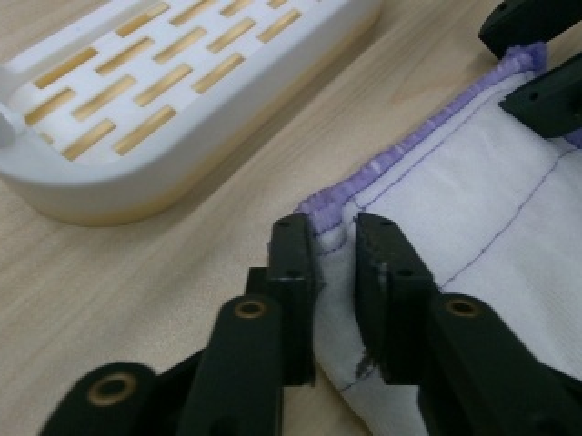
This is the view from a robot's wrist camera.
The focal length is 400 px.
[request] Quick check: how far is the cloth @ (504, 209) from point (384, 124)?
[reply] That's roughly 0.053 meters.
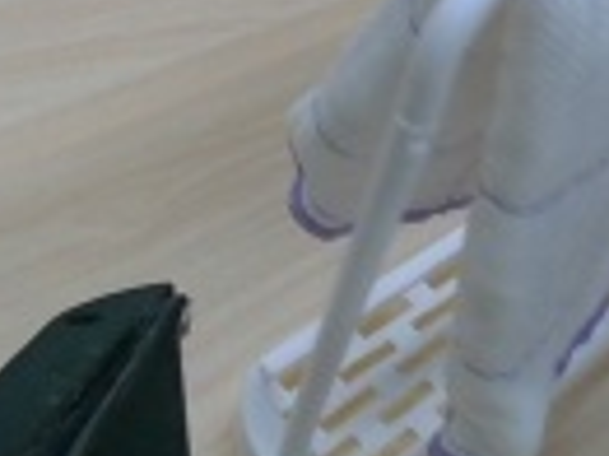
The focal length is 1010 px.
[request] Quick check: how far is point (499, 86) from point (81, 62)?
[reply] That's roughly 0.255 meters.
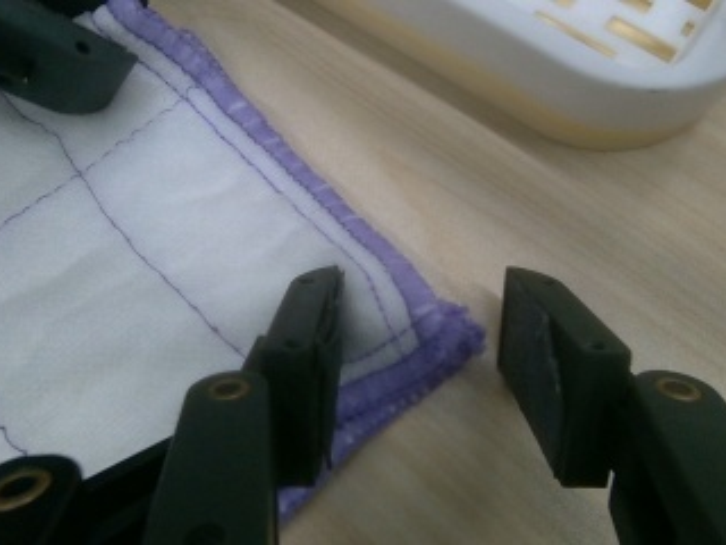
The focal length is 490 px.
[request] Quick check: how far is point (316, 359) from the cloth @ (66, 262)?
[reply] That's roughly 0.068 meters.
